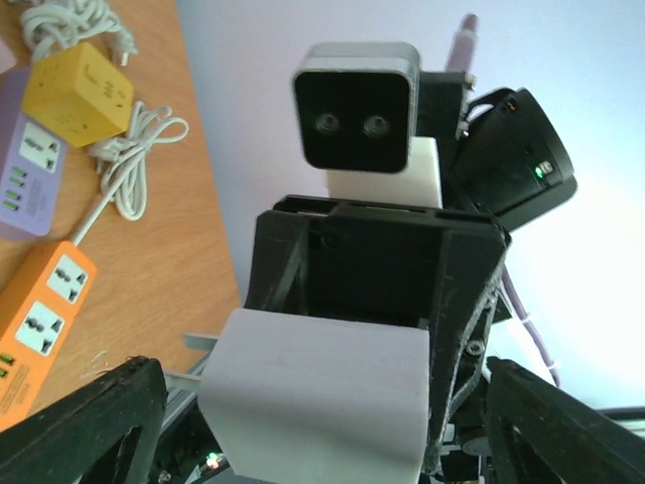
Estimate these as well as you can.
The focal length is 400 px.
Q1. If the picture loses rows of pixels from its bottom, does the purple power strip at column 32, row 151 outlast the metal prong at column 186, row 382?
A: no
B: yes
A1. B

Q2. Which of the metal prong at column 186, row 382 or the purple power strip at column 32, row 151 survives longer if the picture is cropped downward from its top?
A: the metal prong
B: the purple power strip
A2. A

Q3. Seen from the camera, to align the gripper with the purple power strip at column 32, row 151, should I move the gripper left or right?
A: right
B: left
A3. B

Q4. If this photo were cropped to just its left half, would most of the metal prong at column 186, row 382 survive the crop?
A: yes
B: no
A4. A

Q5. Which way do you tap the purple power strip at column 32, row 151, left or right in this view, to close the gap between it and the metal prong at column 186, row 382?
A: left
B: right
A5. B

